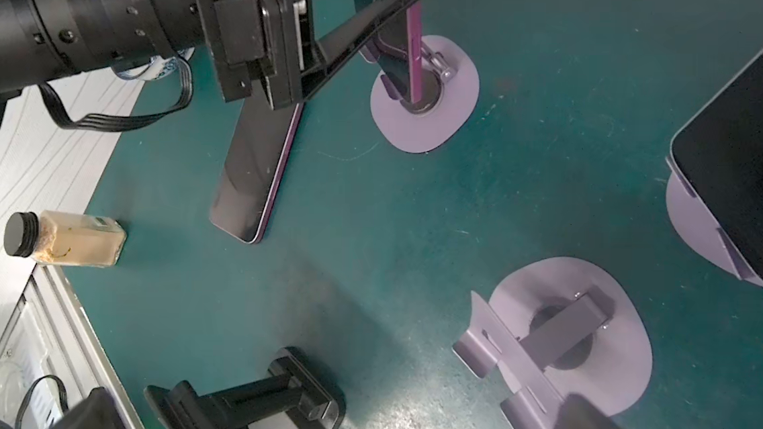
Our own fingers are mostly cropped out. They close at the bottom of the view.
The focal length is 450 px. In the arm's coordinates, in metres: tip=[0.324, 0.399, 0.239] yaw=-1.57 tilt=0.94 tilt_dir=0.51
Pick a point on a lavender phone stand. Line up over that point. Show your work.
Lavender phone stand: at (558, 327)
Going straight down, the gripper lands at: (536, 363)
Error right in the image ≈ 0.020 m
Error up in the image ≈ 0.019 m
Image right, in the arm's axes = (cos(yaw), sin(yaw)) = (cos(-1.57), sin(-1.57)) = (0.001, -1.000)
Image up, in the arm's axes = (-sin(yaw), cos(yaw)) = (1.000, 0.001)
Move = error right × image right + error up × image up = 0.020 × (0.001, -1.000) + 0.019 × (1.000, 0.001) = (0.019, -0.020) m
New position = tip + move = (0.324, 0.399) + (0.019, -0.020) = (0.343, 0.379) m
Distance to move = √(0.019² + (-0.020)²) = 0.028 m
Already lined up (within 0.02 m)? 0.028 ≥ 0.02, so no
